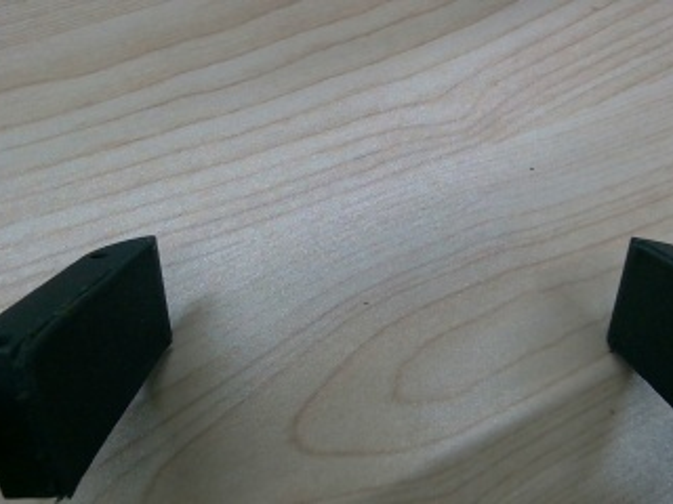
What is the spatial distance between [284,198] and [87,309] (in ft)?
0.21

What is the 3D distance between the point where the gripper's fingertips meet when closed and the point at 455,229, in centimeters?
2.1

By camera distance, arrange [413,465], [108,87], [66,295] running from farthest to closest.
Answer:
1. [108,87]
2. [413,465]
3. [66,295]

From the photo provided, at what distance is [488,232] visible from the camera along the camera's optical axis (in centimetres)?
11.9

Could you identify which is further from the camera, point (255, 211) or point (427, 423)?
point (255, 211)

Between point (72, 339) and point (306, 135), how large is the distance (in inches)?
3.45

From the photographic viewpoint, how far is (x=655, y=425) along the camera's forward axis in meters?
0.10

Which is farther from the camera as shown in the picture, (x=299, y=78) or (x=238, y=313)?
(x=299, y=78)

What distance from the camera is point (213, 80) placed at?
142 millimetres

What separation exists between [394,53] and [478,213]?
6.3cm

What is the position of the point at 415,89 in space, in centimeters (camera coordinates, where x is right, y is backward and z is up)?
(2.4, -14.0, 5.0)

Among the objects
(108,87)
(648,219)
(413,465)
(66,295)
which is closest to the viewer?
(66,295)

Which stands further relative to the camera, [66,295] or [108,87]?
[108,87]

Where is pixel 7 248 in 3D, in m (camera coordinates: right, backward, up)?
(-0.084, -0.118, 0.001)

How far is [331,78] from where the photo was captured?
142 mm

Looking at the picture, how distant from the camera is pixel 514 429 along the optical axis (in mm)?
98

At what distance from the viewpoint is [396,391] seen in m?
0.10

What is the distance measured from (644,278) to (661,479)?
47 mm

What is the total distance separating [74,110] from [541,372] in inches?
5.80

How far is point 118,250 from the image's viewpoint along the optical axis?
0.268 ft

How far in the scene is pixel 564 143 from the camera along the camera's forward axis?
0.428 feet

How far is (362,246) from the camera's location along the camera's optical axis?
0.12 m

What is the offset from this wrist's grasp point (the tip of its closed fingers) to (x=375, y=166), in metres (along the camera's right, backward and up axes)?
(-0.002, -0.016, 0.026)

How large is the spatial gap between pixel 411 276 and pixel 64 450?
0.08m

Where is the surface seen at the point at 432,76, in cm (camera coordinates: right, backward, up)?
(3.0, -14.2, 5.5)

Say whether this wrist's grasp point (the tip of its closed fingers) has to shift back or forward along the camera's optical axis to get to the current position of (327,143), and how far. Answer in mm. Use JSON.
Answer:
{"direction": "forward", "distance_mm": 20}

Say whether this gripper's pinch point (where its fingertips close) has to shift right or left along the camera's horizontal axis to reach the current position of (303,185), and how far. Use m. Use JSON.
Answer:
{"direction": "left", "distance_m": 0.022}
